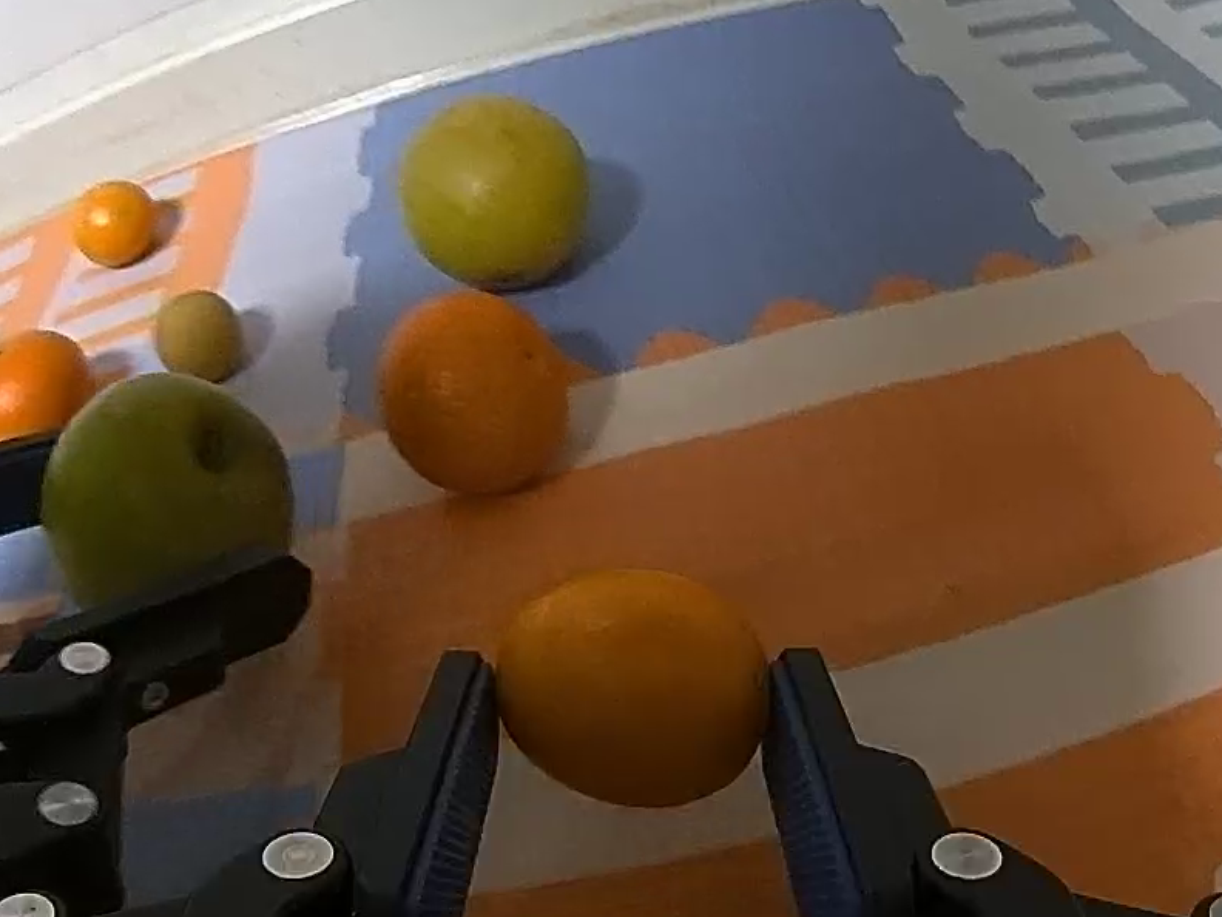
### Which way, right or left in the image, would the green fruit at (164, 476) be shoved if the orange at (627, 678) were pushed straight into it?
left

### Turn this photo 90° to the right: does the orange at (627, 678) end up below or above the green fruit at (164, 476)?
below

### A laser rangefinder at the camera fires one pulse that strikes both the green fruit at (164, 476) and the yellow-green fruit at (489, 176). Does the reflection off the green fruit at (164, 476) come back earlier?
yes

